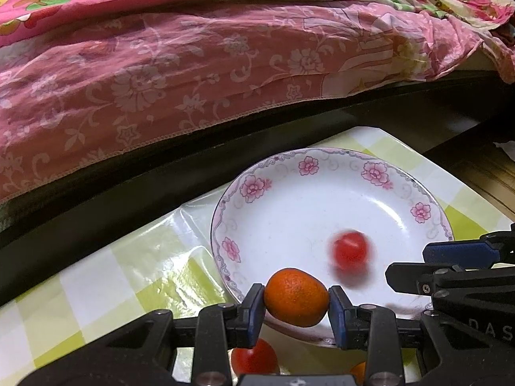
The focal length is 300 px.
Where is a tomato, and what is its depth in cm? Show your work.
Position in the image: (350, 249)
Edge pixels: (332, 251), (369, 251)
Span in the image = 369 - 332 = 37 px
Actual span ~ 2.6 cm
Distance = focal length * actual span / span in the image = 300 * 2.6 / 37 = 21.1 cm
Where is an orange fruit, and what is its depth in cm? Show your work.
Position in the image: (295, 297)
Edge pixels: (266, 286), (327, 309)
Span in the image = sqrt((327 - 266)**2 + (309 - 286)**2) = 65 px
Actual span ~ 3.1 cm
Distance = focal length * actual span / span in the image = 300 * 3.1 / 65 = 14.3 cm
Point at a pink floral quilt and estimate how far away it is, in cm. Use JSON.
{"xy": [86, 78], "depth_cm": 15.9}
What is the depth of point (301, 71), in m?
0.271
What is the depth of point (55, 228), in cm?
18.3
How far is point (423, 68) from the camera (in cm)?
37.8
